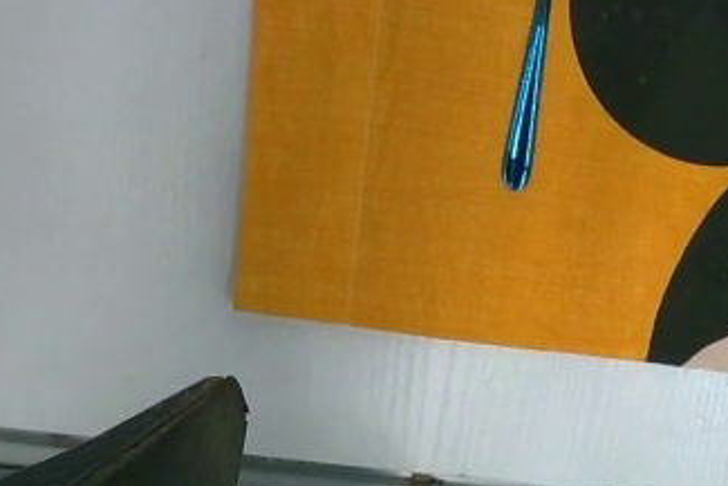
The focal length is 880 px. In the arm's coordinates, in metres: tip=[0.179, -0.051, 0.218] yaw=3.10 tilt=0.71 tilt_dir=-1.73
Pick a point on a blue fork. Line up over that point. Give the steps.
Blue fork: pixel (523, 124)
Where the gripper would land: (451, 247)
Error right in the picture ≈ 0.029 m
Error up in the picture ≈ 0.048 m
Picture right, in the arm's axes = (cos(yaw), sin(yaw)) = (cos(3.10), sin(3.10)) = (-0.999, 0.042)
Picture up, in the arm's axes = (-sin(yaw), cos(yaw)) = (-0.042, -0.999)
Move = error right × picture right + error up × picture up = 0.029 × (-0.999, 0.042) + 0.048 × (-0.042, -0.999) = (-0.031, -0.047) m
Goal = tip + move = (0.179, -0.051) + (-0.031, -0.047) = (0.148, -0.098) m
Length of the move = √((-0.031)² + (-0.047)²) = 0.056 m
Lined up already (within 0.02 m)? 0.056 ≥ 0.02, so no
